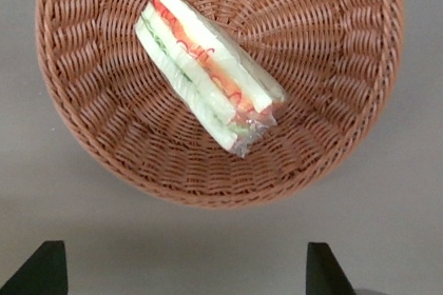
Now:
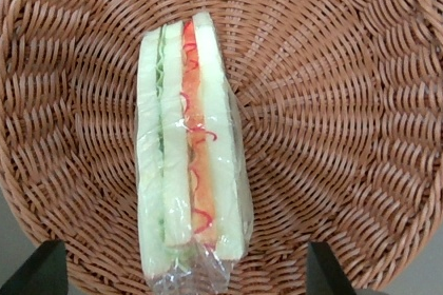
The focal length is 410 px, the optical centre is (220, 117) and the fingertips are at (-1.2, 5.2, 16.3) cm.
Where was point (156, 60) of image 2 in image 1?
[151, 35]
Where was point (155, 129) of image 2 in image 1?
[177, 72]
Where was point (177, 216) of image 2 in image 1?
[219, 103]
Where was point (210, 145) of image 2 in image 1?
[213, 56]
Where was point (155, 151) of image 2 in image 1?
[185, 83]
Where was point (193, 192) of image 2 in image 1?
[222, 88]
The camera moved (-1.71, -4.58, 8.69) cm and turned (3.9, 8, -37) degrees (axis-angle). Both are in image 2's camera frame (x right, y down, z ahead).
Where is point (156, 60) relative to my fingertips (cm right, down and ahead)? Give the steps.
In image 1: (151, 35)
Lens distortion: small
Without the rotation = (151, 35) rotated by (-3.9, -8, 37) degrees = (152, 17)
Disparity in y = 17 - 60 = -43 px
Pixels from centre = 17 - 117 = -100 px
Depth = (focal length * move down - pixels from centre * move ahead) / disparity = (410 * (-4.58) - (-100) * 8.69) / (-43) = (-1877.8 - (-869)) / (-43) = -1008.8 / (-43) = 23.5 cm
Right of the camera = (x - centre x) * depth / focal length = (156 - 220) * 23.5 / 410 = -3.7 cm
Down from the camera = (y - centre y) * depth / focal length = (60 - 117) * 23.5 / 410 = -3.3 cm
Offset = (right, down, depth) - fingertips = (-3.7, -3.3, 23.5) - (-1.2, 5.2, 16.3) = (-2.5, -8.5, 7.2) cm
If I closed now, would that point be between the fingertips? no
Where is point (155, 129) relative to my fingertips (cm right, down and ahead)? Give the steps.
In image 1: (177, 72)
Lens distortion: small
Without the rotation = (177, 72) rotated by (-3.9, -8, 37) degrees = (150, 63)
Disparity in y = 63 - 129 = -66 px
Pixels from centre = 63 - 117 = -54 px
Depth = (focal length * move down - pixels from centre * move ahead) / disparity = (410 * (-4.58) - (-54) * 8.69) / (-66) = (-1877.8 - (-469.26)) / (-66) = -1408.54 / (-66) = 21.3 cm
Right of the camera = (x - centre x) * depth / focal length = (155 - 220) * 21.3 / 410 = -3.4 cm
Down from the camera = (y - centre y) * depth / focal length = (129 - 117) * 21.3 / 410 = 0.6 cm
Offset = (right, down, depth) - fingertips = (-3.4, 0.6, 21.3) - (-1.2, 5.2, 16.3) = (-2.2, -4.6, 5.0) cm
If I closed now, would that point be between the fingertips? no
